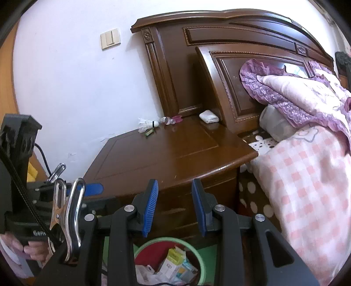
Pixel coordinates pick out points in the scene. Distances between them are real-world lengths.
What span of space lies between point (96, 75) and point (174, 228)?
0.671 meters

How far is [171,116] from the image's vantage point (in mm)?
555

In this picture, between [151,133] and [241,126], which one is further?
[151,133]

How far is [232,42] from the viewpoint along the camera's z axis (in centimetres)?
43.1

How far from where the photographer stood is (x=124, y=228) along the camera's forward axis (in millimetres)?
58

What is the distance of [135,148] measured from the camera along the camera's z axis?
0.408 m

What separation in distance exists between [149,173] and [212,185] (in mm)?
148

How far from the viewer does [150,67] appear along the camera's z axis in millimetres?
483

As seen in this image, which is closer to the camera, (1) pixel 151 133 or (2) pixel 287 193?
(2) pixel 287 193

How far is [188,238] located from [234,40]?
2.754 ft

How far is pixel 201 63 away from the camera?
15.76 inches

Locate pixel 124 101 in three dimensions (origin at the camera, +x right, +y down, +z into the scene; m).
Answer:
(-0.226, -0.199, 0.531)

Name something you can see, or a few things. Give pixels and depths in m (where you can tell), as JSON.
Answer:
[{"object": "purple-trimmed quilt", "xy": [296, 92]}, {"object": "folded white cloth", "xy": [209, 116], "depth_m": 0.443}, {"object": "headboard", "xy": [219, 55], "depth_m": 0.383}, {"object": "white shuttlecock", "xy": [146, 124], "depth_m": 0.515}, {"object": "pink checked blanket", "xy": [312, 182]}]

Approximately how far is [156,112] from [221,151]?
379 mm

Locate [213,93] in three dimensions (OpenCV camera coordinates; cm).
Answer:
(12.3, -17.4, 40.5)

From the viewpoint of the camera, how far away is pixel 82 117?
1.713ft

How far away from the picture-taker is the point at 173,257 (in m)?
0.336

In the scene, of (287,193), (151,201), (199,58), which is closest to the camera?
(151,201)
